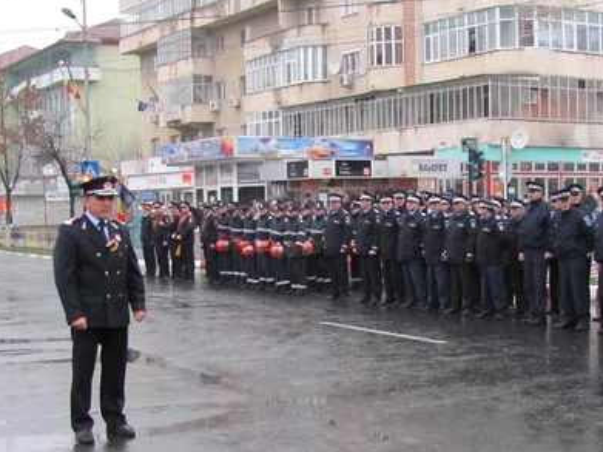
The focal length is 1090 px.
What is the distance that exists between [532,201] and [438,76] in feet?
119

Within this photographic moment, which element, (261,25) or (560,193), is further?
(261,25)

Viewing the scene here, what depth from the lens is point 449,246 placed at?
17923mm

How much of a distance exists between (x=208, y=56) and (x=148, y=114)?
31.2 ft

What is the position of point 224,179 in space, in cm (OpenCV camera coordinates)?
(-340, -203, 4857)

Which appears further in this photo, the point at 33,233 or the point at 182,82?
the point at 182,82

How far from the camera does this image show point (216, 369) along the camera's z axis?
41.2 ft

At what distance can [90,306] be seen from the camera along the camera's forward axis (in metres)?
8.94

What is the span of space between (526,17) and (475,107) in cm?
455

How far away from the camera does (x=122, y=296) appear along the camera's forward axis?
9.10 m

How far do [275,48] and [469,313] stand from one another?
153 ft

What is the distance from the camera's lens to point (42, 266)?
37.2 metres

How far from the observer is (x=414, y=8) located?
53260mm

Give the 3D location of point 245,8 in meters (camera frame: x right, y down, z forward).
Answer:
(-3.27, -12.92, 65.96)

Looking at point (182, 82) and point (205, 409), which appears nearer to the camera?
point (205, 409)

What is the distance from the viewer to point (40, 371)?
12870 millimetres

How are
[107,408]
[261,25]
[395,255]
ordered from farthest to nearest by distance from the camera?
[261,25] > [395,255] > [107,408]

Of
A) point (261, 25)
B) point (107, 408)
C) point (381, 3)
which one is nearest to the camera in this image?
point (107, 408)

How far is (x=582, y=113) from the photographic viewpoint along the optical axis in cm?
5116

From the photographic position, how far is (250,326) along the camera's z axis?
17004 millimetres

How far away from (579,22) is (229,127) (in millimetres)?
26537

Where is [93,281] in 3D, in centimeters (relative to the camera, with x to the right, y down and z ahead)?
(-171, 46, 902)

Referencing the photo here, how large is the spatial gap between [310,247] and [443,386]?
36.9 ft
